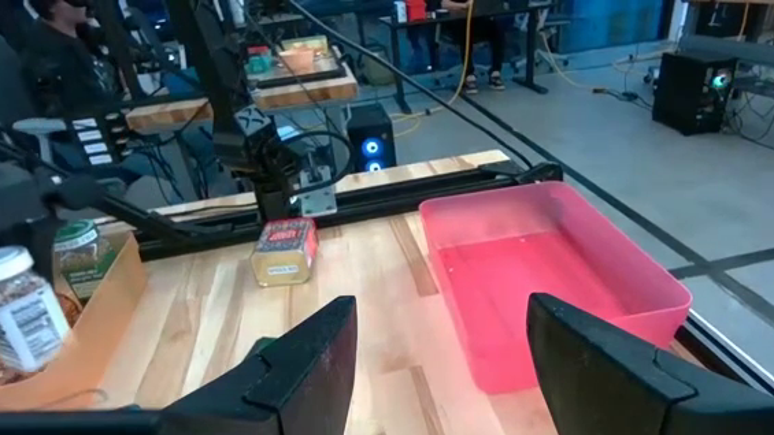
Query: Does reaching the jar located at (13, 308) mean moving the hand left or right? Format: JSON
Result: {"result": "left"}
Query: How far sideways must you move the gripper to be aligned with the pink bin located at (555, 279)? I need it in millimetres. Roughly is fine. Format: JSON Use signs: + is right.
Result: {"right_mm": 157}
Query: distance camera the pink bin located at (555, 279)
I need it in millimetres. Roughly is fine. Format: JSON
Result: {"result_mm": 522}
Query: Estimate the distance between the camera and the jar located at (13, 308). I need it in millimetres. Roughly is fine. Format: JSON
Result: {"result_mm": 359}
